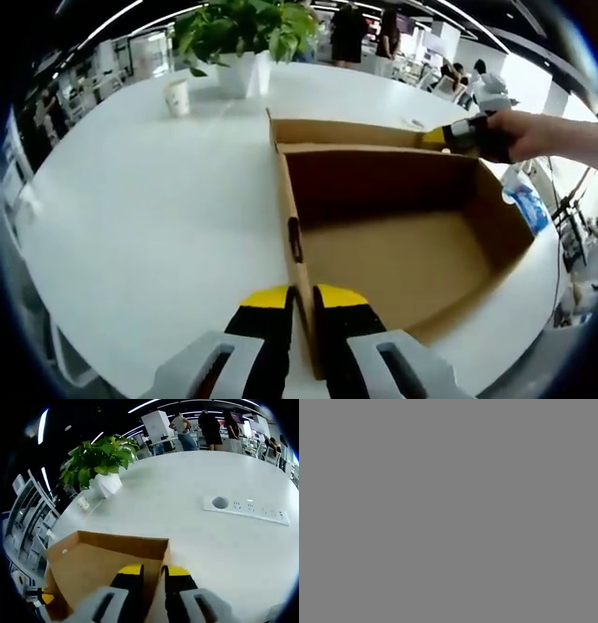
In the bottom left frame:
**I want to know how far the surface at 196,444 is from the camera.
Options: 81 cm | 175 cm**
175 cm

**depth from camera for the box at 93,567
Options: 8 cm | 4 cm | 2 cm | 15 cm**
15 cm

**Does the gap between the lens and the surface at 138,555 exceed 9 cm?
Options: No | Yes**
Yes

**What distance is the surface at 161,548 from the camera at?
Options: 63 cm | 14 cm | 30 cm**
14 cm

